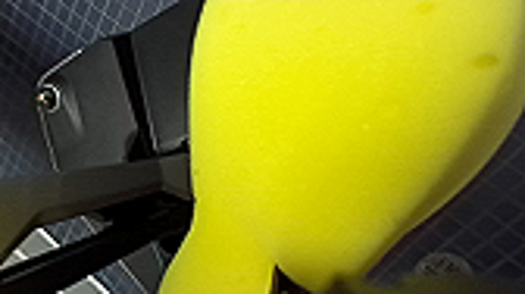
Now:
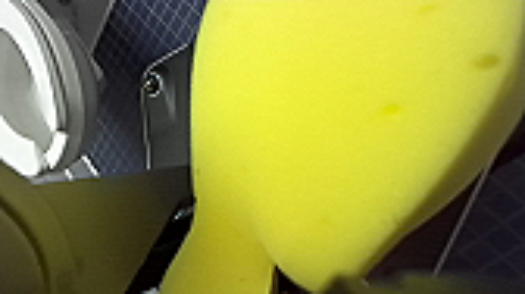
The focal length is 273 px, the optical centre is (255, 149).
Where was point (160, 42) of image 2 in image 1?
[60, 44]
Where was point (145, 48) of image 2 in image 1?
[42, 52]
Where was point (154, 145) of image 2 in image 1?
[61, 162]
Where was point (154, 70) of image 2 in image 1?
[49, 81]
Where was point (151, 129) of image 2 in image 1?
[58, 148]
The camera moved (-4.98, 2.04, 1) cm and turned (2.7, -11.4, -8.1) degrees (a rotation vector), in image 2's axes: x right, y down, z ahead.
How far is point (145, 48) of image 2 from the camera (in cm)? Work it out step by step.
Match in image 1: (42, 52)
Lens distortion: small
With the camera's turn undone = (42, 52) rotated by (-2.7, 11.4, 8.1) degrees = (133, 55)
Shift in x = 133 - 145 = -12 px
Pixels from centre = 133 - 255 = -122 px
Depth = (focal length · move right - pixels from centre · move ahead) / shift = (273 · (-4.98) - (-122) · 1) / (-12) = (-1359.54 - (-122)) / (-12) = -1237.54 / (-12) = 103.1 cm
